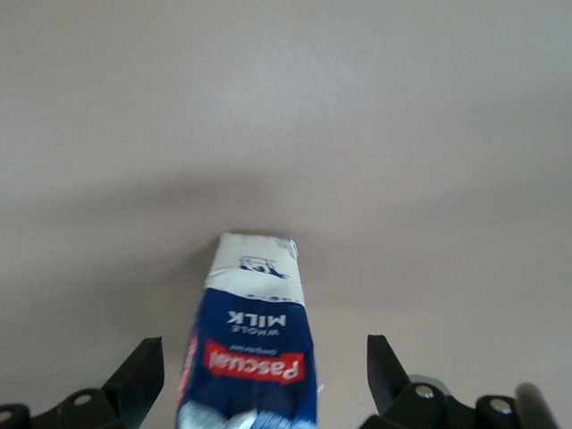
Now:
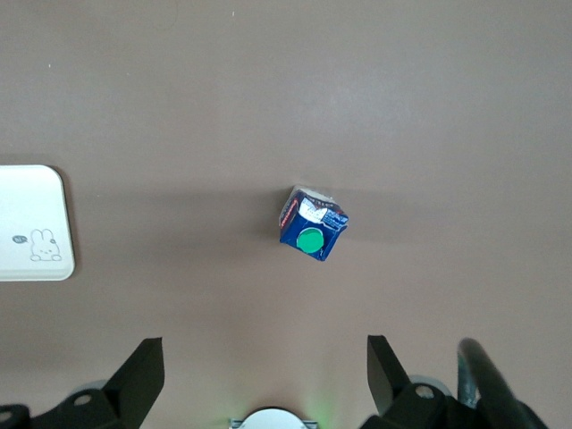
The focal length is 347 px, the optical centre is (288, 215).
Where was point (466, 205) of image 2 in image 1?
[510, 205]
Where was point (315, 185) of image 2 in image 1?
[257, 227]
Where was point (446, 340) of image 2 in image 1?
hidden
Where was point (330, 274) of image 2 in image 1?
hidden
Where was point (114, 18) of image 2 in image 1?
out of view
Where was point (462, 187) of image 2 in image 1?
[500, 177]
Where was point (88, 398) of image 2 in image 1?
on the gripper
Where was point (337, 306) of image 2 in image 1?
[333, 408]
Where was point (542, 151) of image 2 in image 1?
out of view
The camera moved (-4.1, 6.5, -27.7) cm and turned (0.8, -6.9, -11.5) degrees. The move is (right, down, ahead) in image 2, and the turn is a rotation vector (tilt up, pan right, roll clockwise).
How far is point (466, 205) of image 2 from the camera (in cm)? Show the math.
Same point in image 1: (510, 205)
Lens distortion: small
With the camera's turn undone = (510, 205) rotated by (-0.8, 6.9, 11.5) degrees = (571, 262)
Disparity in x = 571 - 466 = 105 px
Pixels from centre = 571 - 288 = 283 px
Depth = (focal length * move right - pixels from centre * move ahead) / disparity = (347 * (-4.1) - 283 * (-27.7)) / 105 = (-1422.7 - (-7839.1)) / 105 = 6416.4 / 105 = 61.1 cm
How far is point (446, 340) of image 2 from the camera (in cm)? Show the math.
Same point in image 1: hidden, so can't triangulate
Depth: about 67.1 cm
